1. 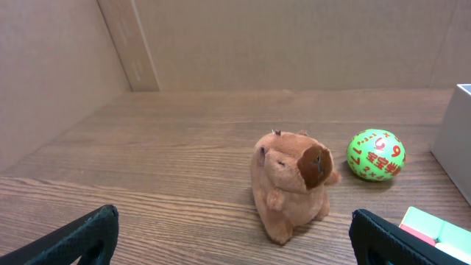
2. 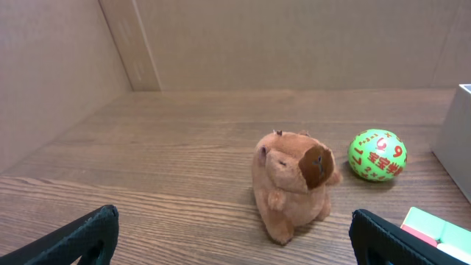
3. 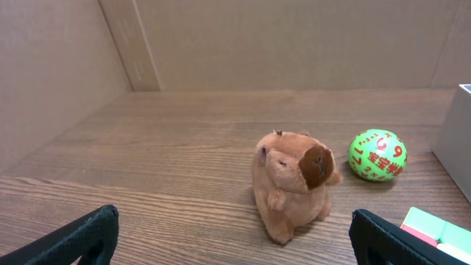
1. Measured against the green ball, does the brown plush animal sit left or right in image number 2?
left
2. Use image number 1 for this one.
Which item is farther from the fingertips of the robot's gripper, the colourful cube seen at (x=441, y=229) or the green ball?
the green ball
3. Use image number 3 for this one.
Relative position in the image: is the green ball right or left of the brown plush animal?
right
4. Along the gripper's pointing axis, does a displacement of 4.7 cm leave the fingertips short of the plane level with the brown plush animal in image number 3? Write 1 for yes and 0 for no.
1
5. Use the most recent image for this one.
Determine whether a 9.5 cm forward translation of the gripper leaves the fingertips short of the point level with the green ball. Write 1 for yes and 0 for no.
1
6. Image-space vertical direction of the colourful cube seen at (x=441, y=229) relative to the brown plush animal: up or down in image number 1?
down
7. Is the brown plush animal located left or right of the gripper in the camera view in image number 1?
right
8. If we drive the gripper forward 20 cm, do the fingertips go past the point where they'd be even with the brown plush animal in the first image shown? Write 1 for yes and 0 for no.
1
